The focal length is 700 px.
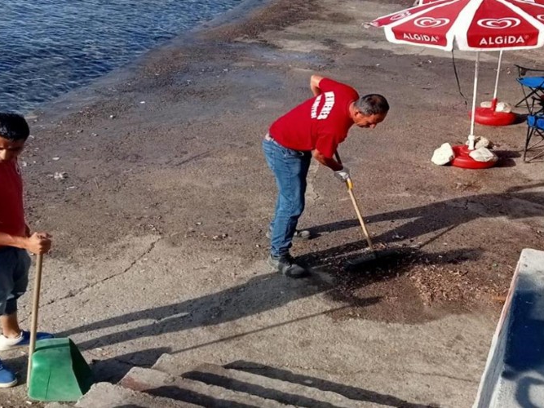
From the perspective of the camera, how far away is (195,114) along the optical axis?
11175mm

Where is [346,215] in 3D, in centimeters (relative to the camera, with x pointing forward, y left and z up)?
(786, -83, -13)

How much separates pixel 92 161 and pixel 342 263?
4.02m

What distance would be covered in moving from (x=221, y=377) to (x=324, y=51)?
1138 centimetres

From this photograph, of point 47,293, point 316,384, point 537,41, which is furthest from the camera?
point 537,41

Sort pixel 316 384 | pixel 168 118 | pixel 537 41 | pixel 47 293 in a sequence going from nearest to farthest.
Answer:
pixel 316 384
pixel 47 293
pixel 537 41
pixel 168 118

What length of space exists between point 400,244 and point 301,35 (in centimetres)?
1025

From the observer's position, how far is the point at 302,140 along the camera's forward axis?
628 centimetres

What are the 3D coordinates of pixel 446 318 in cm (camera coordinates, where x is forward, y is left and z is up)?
(605, -149, -98)

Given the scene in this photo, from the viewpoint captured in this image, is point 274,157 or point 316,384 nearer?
point 316,384

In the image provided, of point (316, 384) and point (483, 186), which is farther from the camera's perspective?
point (483, 186)

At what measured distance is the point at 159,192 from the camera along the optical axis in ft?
27.2

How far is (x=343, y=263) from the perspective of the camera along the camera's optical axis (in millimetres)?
6868

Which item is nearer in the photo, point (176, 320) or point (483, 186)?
point (176, 320)

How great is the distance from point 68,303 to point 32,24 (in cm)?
1227

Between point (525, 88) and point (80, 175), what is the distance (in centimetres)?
807

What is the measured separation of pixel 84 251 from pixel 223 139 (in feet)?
11.8

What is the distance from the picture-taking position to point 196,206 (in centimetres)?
798

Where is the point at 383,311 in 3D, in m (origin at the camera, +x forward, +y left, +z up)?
(6.14, -0.97, -0.93)

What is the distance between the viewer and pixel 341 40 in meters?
16.2

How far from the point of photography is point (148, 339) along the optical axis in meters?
5.67

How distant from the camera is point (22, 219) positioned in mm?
4847

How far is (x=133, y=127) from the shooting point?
417 inches
